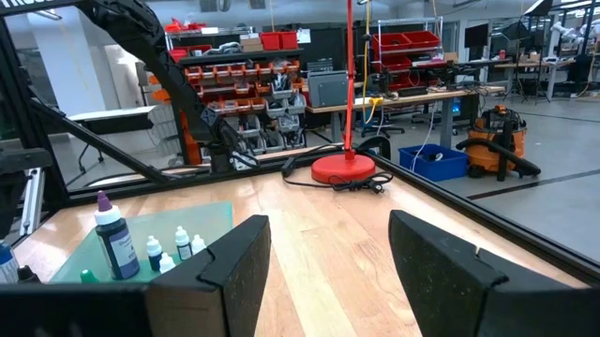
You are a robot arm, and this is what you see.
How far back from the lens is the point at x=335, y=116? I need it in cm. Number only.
254.7
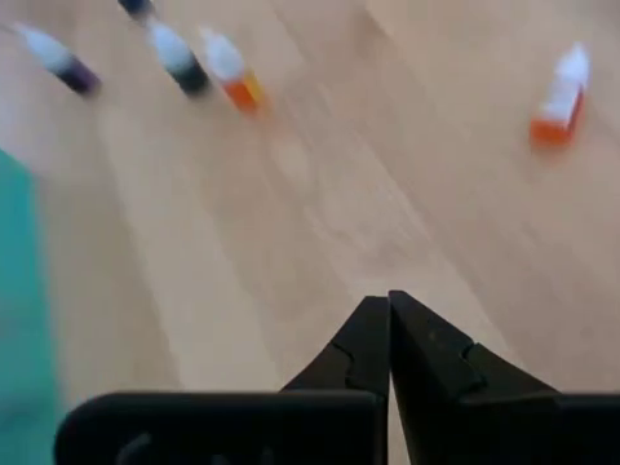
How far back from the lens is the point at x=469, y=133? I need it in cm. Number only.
20.4
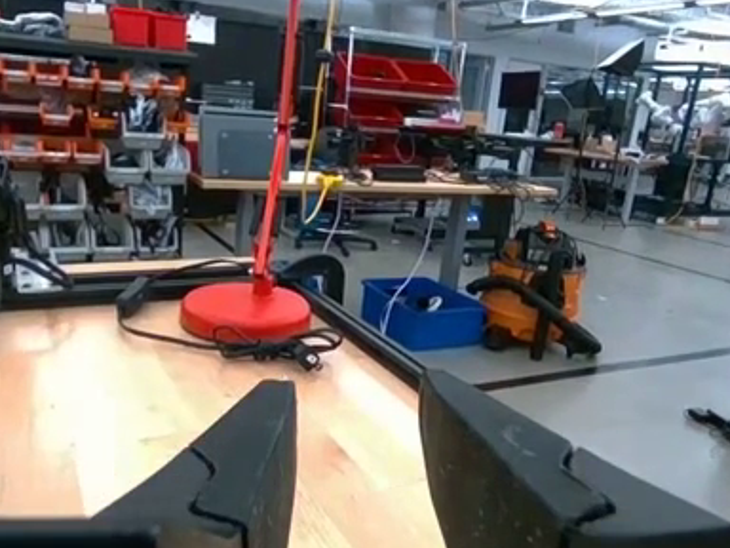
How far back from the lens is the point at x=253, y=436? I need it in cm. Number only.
7.5
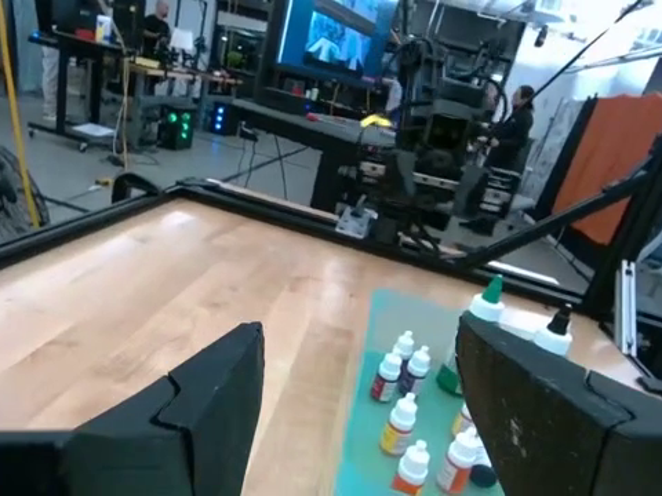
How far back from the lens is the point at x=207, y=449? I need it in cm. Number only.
6.6
